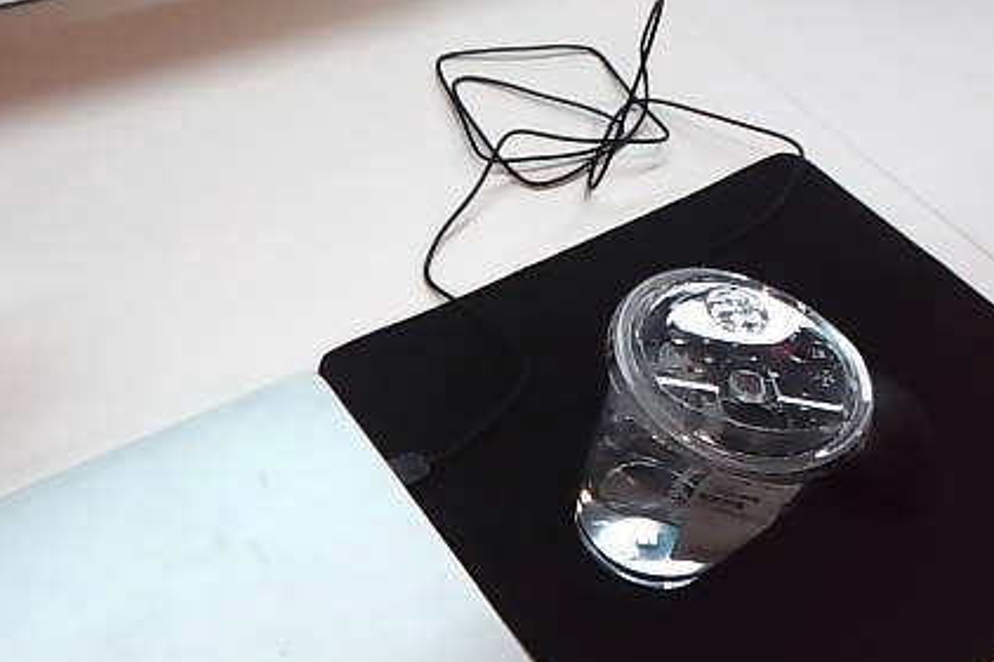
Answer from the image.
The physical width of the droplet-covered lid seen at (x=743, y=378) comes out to 9.7 cm.
